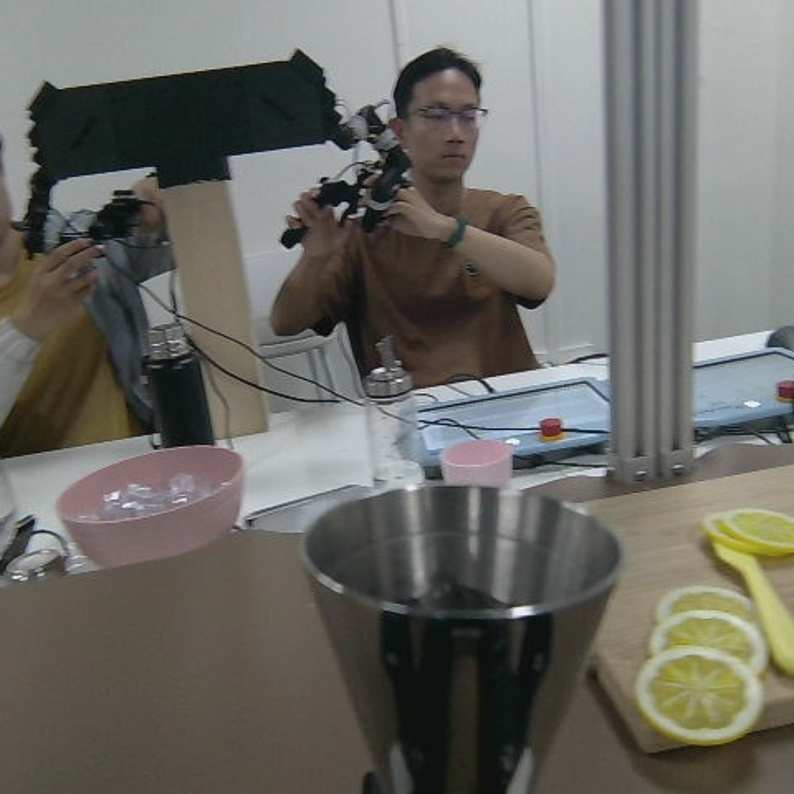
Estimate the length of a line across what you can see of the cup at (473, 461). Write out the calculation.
True span ≈ 7.5 cm
Edge pixels: (440, 459), (511, 465)
Span in pixels = √((511 − 440)² + (465 − 459)²) = 71 px
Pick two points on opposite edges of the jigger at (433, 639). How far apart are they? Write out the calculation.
True span ≈ 4.7 cm
Edge pixels: (330, 639), (591, 639)
Span in pixels = 591 − 330 = 261 px
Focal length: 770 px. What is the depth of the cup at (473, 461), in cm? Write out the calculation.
Distance = focal length × true span ÷ span in pixels = 770 × 7.5 ÷ 71 = 81.3 cm
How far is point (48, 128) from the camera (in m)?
1.081
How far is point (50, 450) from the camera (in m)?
1.431
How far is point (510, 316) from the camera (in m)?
1.623
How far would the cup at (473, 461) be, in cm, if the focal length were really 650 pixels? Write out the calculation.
Distance = focal length × true span ÷ span in pixels = 650 × 7.5 ÷ 71 = 68.7 cm
